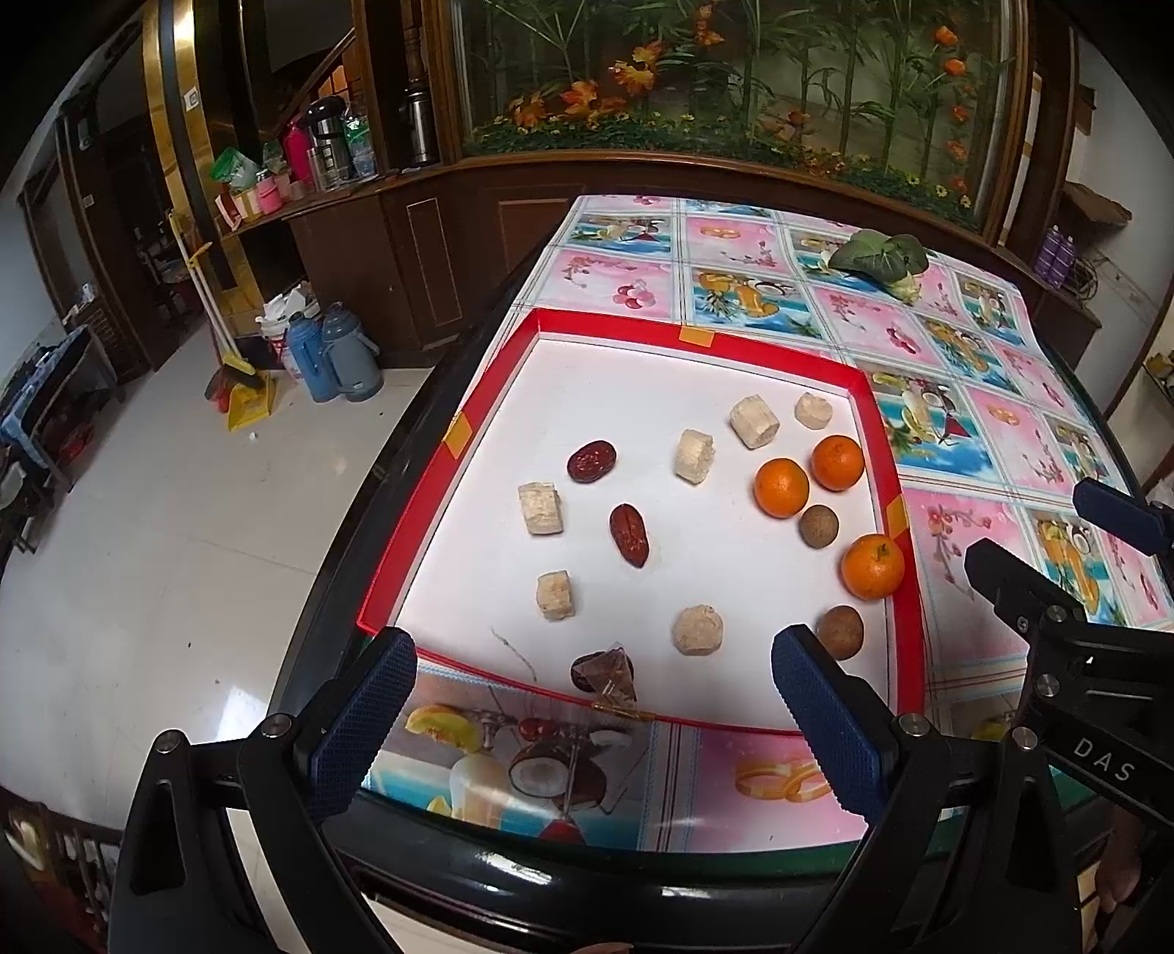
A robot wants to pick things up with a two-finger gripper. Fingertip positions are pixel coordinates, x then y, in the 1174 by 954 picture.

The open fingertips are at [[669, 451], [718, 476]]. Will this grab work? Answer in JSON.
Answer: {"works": true}

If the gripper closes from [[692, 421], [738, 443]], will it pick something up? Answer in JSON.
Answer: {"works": false, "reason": "misses"}

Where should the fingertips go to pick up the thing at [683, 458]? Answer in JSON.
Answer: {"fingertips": [[656, 459], [727, 478]]}

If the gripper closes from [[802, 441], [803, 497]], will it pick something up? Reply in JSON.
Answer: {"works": false, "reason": "slips"}

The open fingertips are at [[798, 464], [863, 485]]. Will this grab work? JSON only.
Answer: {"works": true}

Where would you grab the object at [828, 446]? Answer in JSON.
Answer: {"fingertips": [[799, 466], [861, 481]]}

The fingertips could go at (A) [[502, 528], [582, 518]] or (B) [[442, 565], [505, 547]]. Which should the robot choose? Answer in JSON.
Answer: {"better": "A", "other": "misses"}

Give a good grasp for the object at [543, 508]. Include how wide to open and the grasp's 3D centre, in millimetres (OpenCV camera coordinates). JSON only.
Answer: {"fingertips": [[504, 528], [580, 510]], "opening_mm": 41, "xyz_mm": [-27, 9, 234]}

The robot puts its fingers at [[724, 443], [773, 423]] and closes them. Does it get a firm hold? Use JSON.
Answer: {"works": true}

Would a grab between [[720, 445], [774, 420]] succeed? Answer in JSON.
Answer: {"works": true}

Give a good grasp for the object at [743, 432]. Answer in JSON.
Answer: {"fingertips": [[721, 451], [781, 423]]}

